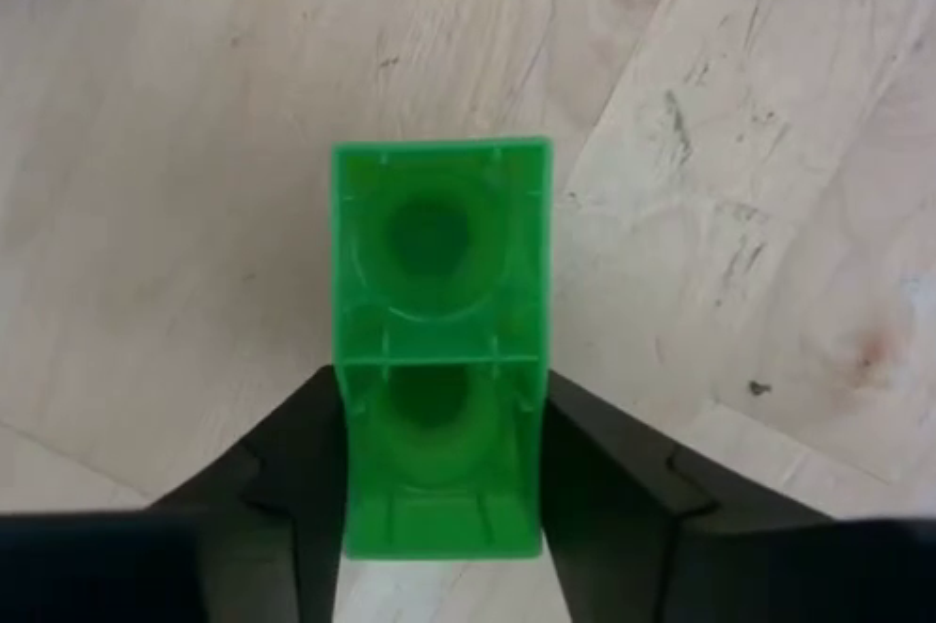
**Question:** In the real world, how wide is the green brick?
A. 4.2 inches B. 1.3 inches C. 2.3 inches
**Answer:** B

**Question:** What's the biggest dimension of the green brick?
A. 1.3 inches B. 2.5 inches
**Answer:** B

